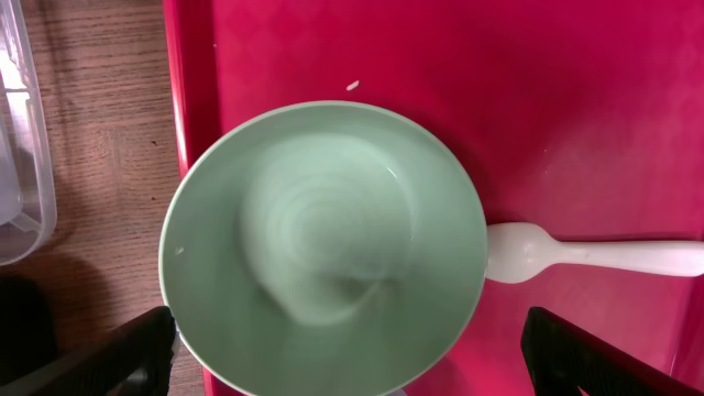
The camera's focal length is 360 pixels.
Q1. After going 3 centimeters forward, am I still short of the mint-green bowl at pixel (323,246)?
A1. yes

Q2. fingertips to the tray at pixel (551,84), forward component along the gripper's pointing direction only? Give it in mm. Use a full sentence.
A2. Counting only the direction the gripper points, the tray at pixel (551,84) is ahead of the jaw tips by 112 millimeters.

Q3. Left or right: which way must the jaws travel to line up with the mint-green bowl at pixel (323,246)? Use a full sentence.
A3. To grasp the mint-green bowl at pixel (323,246), the jaws have to slide left.

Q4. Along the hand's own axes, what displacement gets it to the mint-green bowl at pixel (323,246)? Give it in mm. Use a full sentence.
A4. Using the gripper's own axes, the move from the fingertips to the mint-green bowl at pixel (323,246) is 13 millimeters left, 26 millimeters down and 77 millimeters forward.

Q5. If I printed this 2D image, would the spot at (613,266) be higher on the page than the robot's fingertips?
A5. Yes.

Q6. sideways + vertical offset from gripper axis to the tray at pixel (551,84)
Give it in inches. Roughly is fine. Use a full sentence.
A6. To center the tray at pixel (551,84) on the tool axis, the gripper moves 4 inches right and 2 inches up.

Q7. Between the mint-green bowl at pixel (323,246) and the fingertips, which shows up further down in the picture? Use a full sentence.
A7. The fingertips are further down in the picture.

